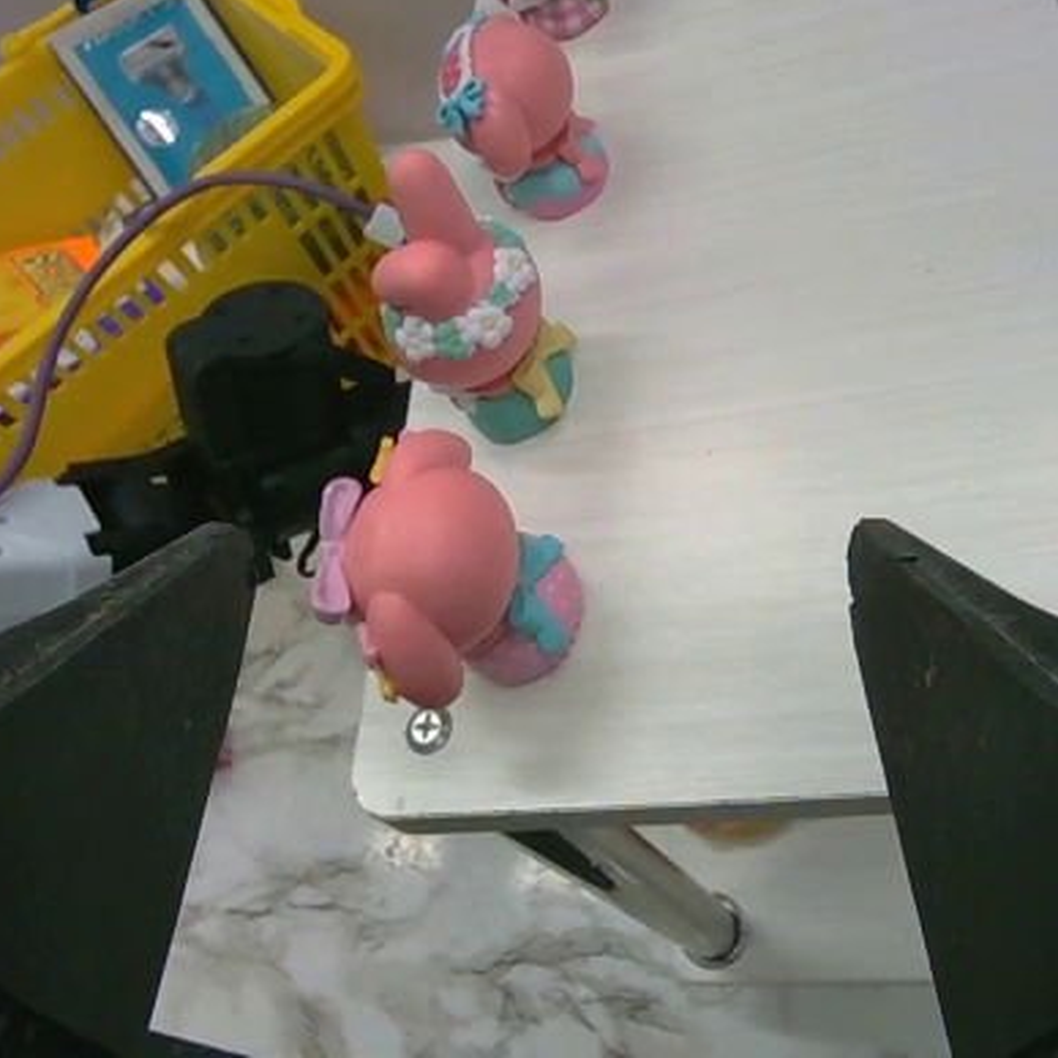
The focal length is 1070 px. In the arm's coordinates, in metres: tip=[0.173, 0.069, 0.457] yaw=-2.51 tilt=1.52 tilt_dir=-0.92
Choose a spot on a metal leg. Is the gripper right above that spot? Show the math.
Metal leg: at (609, 860)
Where the gripper would land: (718, 774)
Offset right in the picture ~ -0.064 m
Offset up in the picture ~ 0.016 m, after correcting for the viewing angle (in raw pixels, the point is below the landing spot)
Picture right, in the arm's axes = (cos(yaw), sin(yaw)) = (cos(-2.51), sin(-2.51)) = (-0.807, -0.590)
Picture up, in the arm's axes = (-sin(yaw), cos(yaw)) = (0.590, -0.807)
Move = offset right * picture right + offset up * picture up = -0.064 * (-0.807, -0.590) + 0.016 * (0.590, -0.807) = (0.061, 0.025) m
Target = tip + move = (0.173, 0.069) + (0.061, 0.025) = (0.234, 0.094) m
Length of the move = sqrt(0.061**2 + 0.025**2) = 0.066 m
Lined up (within 0.02 m)? 0.066 >= 0.02, so no
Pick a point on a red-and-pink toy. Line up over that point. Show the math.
Red-and-pink toy: at (445, 587)
Where the gripper would land: (718, 774)
Offset right in the picture ~ -0.042 m
Offset up in the picture ~ 0.027 m
Picture right, in the arm's axes = (cos(yaw), sin(yaw)) = (cos(-2.51), sin(-2.51)) = (-0.807, -0.590)
Picture up, in the arm's axes = (-sin(yaw), cos(yaw)) = (0.590, -0.807)
Move = offset right * picture right + offset up * picture up = -0.042 * (-0.807, -0.590) + 0.027 * (0.590, -0.807) = (0.050, 0.003) m
Target = tip + move = (0.173, 0.069) + (0.050, 0.003) = (0.223, 0.072) m
Length of the move = sqrt(0.050**2 + 0.003**2) = 0.050 m
Lined up to begin with (within 0.02 m)? 0.050 >= 0.02, so no
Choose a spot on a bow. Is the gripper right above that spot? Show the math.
Bow: at (342, 497)
Where the gripper would land: (718, 774)
Offset right in the picture ~ -0.064 m
Offset up in the picture ~ 0.048 m
Picture right, in the arm's axes = (cos(yaw), sin(yaw)) = (cos(-2.51), sin(-2.51)) = (-0.807, -0.590)
Picture up, in the arm's axes = (-sin(yaw), cos(yaw)) = (0.590, -0.807)
Move = offset right * picture right + offset up * picture up = -0.064 * (-0.807, -0.590) + 0.048 * (0.590, -0.807) = (0.080, -0.001) m
Target = tip + move = (0.173, 0.069) + (0.080, -0.001) = (0.253, 0.068) m
Length of the move = sqrt(0.080**2 + (-0.001)**2) = 0.080 m
Lined up (within 0.02 m)? 0.080 >= 0.02, so no
